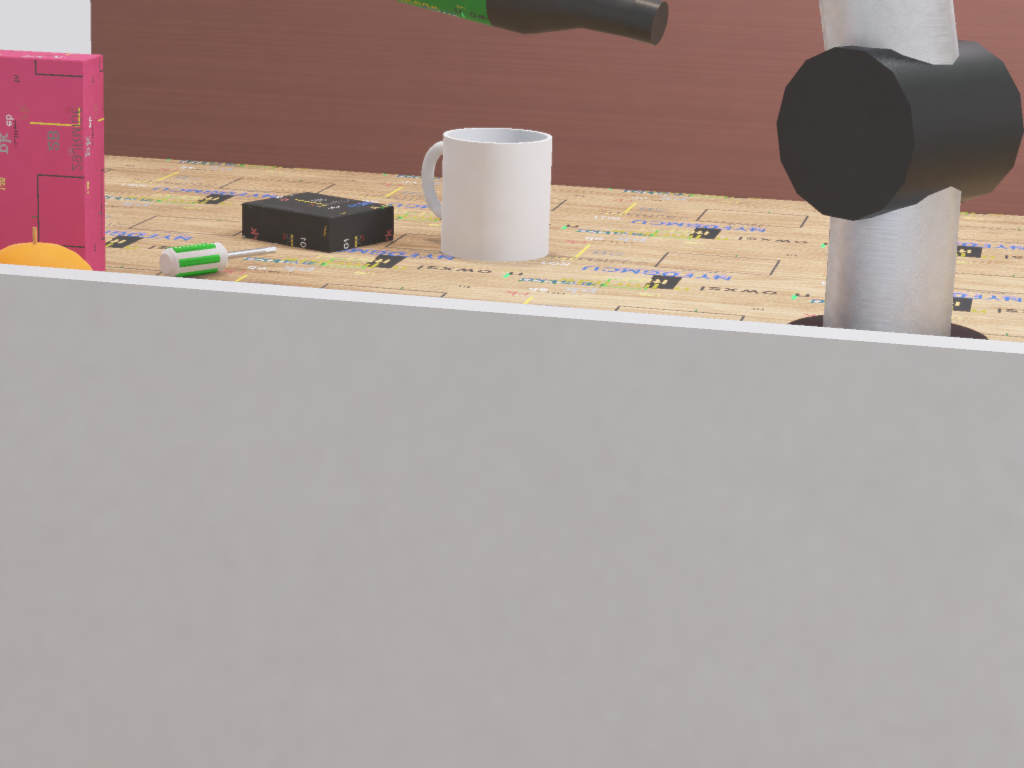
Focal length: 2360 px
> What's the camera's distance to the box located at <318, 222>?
182 centimetres
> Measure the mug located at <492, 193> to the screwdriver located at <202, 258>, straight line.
23 centimetres
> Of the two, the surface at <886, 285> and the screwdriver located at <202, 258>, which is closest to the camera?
The surface at <886, 285>
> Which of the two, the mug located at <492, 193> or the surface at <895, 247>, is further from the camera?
The mug located at <492, 193>
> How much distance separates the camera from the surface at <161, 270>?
171 centimetres
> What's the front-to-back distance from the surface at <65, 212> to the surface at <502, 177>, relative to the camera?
27 centimetres
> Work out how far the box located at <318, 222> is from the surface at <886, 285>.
57 centimetres
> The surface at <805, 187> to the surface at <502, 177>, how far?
44 centimetres
